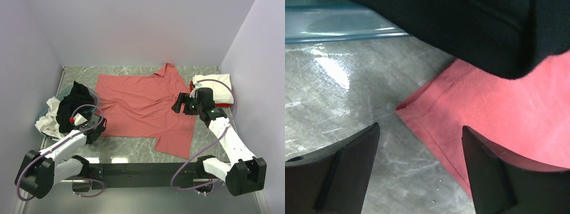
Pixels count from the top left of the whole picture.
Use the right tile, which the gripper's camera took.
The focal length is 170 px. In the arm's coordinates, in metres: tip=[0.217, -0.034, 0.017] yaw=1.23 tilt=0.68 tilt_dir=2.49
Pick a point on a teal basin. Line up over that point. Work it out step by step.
Teal basin: pixel (338, 26)
Spot straight below the gripper: (417, 124)
Gap right in the image ≈ -0.044 m
Gap up in the image ≈ 0.066 m
Image right, in the arm's axes = (cos(yaw), sin(yaw)) = (cos(1.23), sin(1.23)) = (0.334, 0.942)
Image up, in the arm's axes = (-sin(yaw), cos(yaw)) = (-0.942, 0.334)
Move = gap right · image right + gap up · image up = -0.044 · (0.334, 0.942) + 0.066 · (-0.942, 0.334) = (-0.077, -0.019) m
New position = tip + move = (0.217, -0.034) + (-0.077, -0.019) = (0.140, -0.053) m
Length of the move = √((-0.077)² + (-0.019)²) = 0.079 m
Lined up to begin with (within 0.02 m)? 0.079 ≥ 0.02, so no
